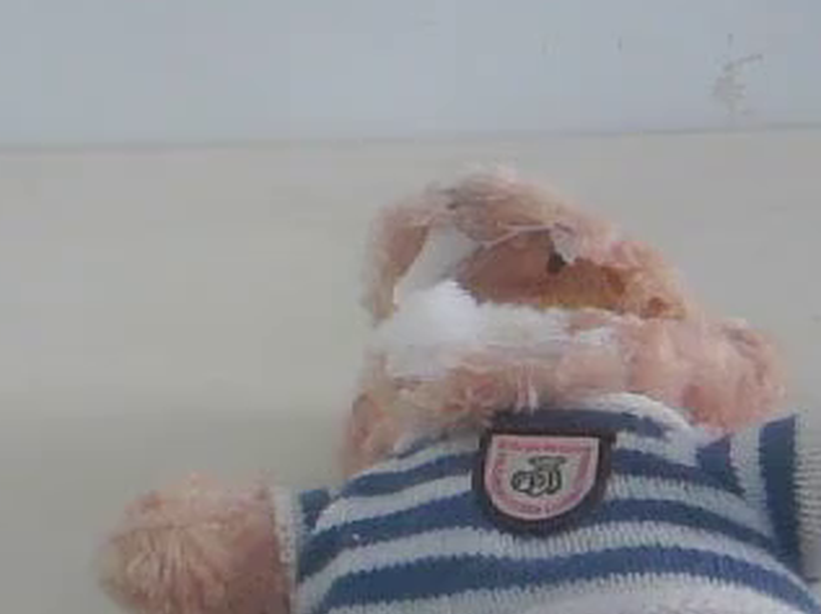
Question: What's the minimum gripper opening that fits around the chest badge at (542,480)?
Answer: 2.9cm.

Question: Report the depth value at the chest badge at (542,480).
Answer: 29.0cm.

